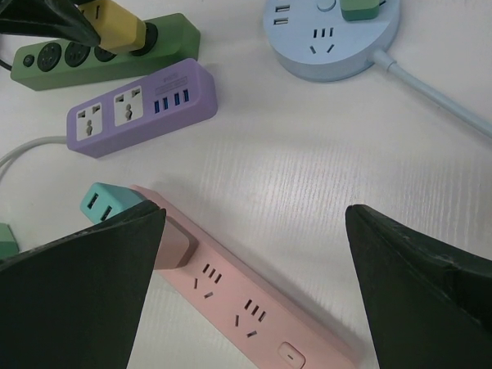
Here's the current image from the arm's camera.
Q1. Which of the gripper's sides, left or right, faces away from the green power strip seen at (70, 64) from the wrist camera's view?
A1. right

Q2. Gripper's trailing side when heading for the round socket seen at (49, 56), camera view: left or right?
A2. right

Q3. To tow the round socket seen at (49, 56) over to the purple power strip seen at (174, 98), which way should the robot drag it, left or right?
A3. right

